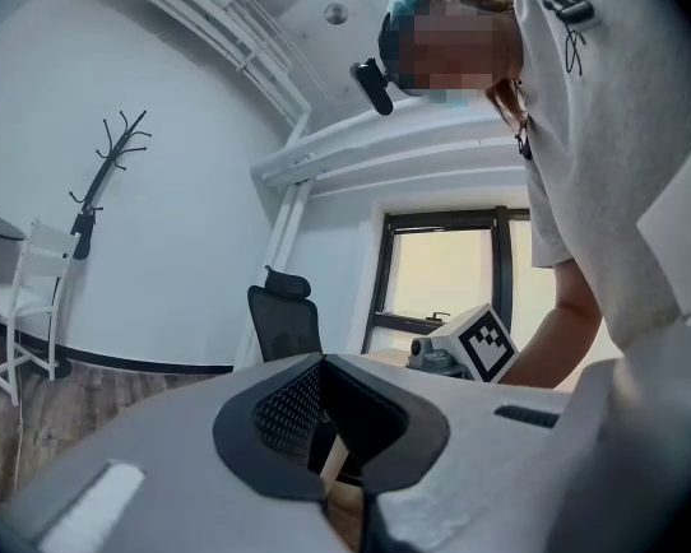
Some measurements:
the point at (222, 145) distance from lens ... 1.285 m.
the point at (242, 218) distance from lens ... 1.598 m.
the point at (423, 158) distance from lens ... 1.201 m.
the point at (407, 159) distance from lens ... 1.246 m.
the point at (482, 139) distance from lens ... 0.870 m.
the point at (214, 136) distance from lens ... 1.203 m.
